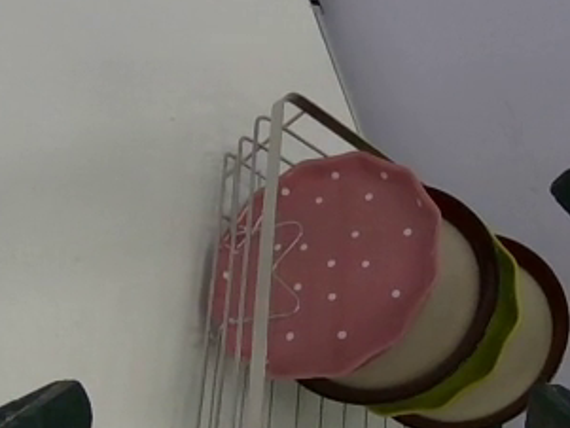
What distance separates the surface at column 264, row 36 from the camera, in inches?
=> About 31.4 inches.
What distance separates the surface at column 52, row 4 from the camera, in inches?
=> About 24.0 inches.
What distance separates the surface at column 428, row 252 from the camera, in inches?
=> About 21.1 inches.
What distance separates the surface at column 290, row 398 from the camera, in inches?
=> About 25.0 inches.
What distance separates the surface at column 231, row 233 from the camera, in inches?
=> About 24.4 inches.
